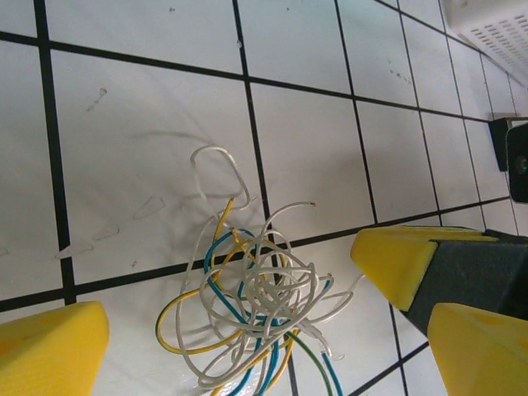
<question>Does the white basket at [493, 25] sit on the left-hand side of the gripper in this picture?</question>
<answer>Nope.</answer>
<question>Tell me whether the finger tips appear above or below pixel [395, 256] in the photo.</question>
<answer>Below.</answer>
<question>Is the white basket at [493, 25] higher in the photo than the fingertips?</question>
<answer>Yep.</answer>
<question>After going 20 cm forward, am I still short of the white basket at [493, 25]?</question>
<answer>Yep.</answer>
